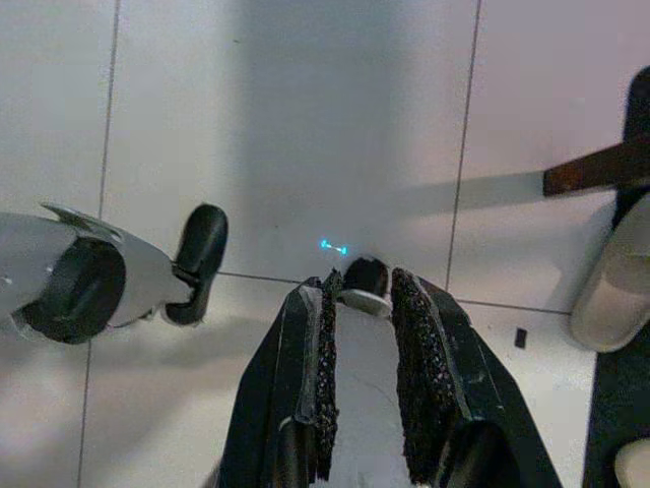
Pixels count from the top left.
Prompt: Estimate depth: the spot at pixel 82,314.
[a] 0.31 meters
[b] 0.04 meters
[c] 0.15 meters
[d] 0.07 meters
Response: a

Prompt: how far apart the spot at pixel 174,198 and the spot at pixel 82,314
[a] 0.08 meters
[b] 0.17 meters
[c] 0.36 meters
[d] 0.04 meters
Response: c

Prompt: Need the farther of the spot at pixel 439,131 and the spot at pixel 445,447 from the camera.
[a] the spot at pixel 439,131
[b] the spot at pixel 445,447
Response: a

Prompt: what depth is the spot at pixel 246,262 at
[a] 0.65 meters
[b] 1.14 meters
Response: a

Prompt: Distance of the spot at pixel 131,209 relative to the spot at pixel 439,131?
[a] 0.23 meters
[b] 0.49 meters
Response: b

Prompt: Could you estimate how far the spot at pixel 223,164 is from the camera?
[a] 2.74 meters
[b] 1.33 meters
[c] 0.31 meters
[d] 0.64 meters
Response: d

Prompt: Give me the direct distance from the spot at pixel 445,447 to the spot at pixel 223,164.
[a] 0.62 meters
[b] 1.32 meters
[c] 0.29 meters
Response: a

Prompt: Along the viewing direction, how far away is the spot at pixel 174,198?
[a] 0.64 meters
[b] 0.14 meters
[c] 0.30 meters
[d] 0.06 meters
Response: a

